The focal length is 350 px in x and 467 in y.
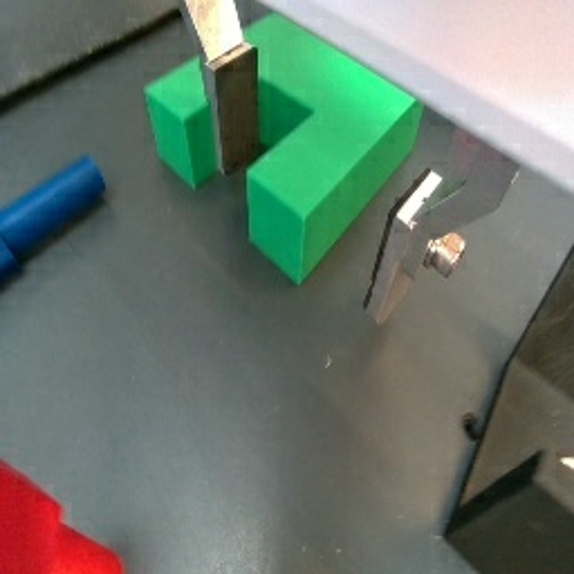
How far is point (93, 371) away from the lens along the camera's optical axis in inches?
5.16

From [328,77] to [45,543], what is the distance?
17.4cm

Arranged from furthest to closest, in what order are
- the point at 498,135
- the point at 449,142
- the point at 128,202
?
the point at 449,142 → the point at 128,202 → the point at 498,135

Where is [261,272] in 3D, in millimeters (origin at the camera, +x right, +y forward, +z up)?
(-8, 155, 6)

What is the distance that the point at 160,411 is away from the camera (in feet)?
0.408

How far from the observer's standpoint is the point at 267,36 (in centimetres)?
19.4

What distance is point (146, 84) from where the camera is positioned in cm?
22.5

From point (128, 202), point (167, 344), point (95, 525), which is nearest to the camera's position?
point (95, 525)

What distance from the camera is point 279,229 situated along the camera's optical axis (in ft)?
0.468

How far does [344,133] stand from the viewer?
6.06 inches

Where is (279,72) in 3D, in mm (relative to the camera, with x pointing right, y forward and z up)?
(-1, 176, 82)

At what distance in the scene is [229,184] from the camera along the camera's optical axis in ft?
0.595

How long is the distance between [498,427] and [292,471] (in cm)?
7.1

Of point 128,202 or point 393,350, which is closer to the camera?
point 393,350

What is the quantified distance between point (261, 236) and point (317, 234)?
2.6cm

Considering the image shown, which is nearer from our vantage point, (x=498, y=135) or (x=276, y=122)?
(x=498, y=135)

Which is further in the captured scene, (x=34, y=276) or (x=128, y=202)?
(x=128, y=202)

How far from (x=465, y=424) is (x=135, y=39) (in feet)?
0.898

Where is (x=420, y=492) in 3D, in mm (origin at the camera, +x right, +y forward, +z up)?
(46, 114, -50)

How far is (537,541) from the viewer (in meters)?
0.078

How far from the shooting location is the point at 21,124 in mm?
202

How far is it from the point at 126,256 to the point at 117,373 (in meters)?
0.044

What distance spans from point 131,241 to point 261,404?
86mm
